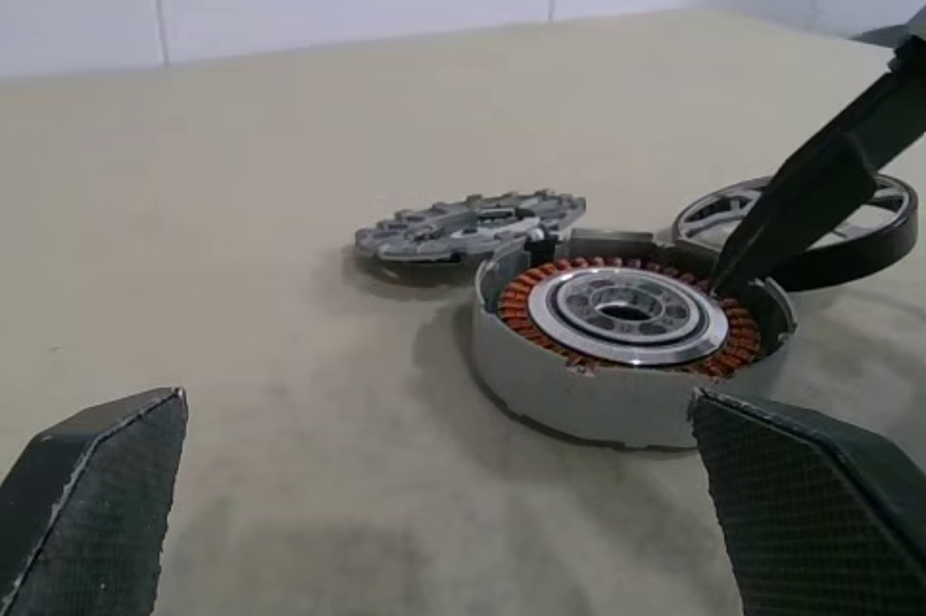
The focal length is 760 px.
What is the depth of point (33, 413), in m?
0.212
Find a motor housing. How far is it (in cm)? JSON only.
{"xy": [633, 338], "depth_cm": 20.9}
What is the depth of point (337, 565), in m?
0.160
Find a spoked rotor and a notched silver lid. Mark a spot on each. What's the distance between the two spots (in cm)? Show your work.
Spoked rotor: pixel (892, 231), depth ≈ 22.6 cm
Notched silver lid: pixel (467, 227), depth ≈ 27.3 cm
Gap across the image ≈ 12.3 cm
Depth gap = 27.3 - 22.6 = 4.7 cm
Distance = √(gap across the image² + depth gap²) = √(12.3² + 4.7²) = 13.2 cm
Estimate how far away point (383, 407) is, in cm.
20.8
